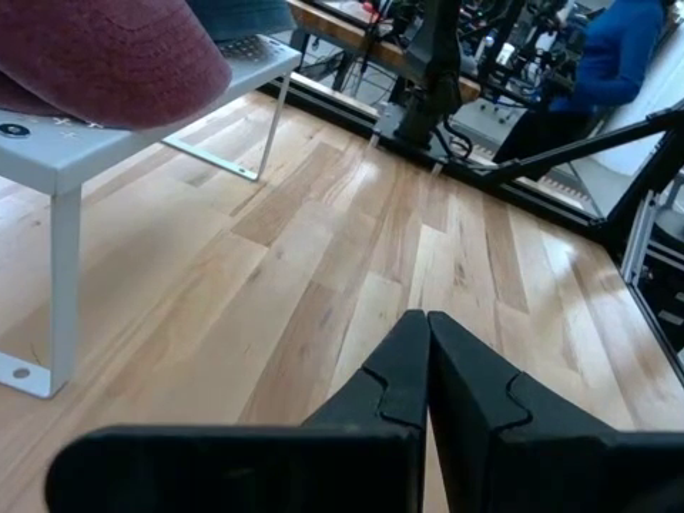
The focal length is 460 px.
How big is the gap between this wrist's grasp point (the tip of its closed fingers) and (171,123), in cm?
17.2

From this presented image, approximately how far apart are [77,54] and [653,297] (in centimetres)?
87.6

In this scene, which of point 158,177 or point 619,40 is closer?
point 158,177

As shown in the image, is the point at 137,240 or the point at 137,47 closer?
the point at 137,47

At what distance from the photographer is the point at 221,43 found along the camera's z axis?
0.342 meters

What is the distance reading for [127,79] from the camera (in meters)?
0.199

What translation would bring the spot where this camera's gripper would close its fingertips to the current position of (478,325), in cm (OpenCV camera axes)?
(10.9, 4.5, 31.9)

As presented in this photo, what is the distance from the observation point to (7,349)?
261 millimetres

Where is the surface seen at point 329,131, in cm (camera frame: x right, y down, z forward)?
(-1.7, -19.0, 71.0)

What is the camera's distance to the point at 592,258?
67.7 centimetres

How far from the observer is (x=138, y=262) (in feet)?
1.136

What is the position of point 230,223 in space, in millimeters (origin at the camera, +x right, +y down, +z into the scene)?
(-99, -30, 426)

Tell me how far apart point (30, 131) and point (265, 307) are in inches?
7.88

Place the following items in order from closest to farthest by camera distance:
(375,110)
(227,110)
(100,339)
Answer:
(100,339), (227,110), (375,110)

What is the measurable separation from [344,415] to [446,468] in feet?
0.108

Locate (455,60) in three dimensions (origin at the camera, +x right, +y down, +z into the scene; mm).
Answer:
(163, -280, 650)

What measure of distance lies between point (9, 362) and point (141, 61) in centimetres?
17.1

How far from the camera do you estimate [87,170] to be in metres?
0.185

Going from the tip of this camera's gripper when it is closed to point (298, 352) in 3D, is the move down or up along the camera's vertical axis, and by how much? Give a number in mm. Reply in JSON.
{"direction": "down", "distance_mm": 47}

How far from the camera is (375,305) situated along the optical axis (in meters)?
0.399

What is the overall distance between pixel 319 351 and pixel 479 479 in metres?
0.274

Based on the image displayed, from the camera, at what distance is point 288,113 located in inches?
27.92

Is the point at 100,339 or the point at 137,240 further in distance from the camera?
the point at 137,240

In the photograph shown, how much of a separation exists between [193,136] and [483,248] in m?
0.367

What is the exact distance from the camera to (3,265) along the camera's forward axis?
0.305 metres

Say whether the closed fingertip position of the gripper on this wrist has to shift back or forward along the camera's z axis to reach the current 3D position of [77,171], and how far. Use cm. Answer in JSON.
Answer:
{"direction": "forward", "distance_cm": 7.1}

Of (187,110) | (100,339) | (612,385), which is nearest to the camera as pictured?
(187,110)
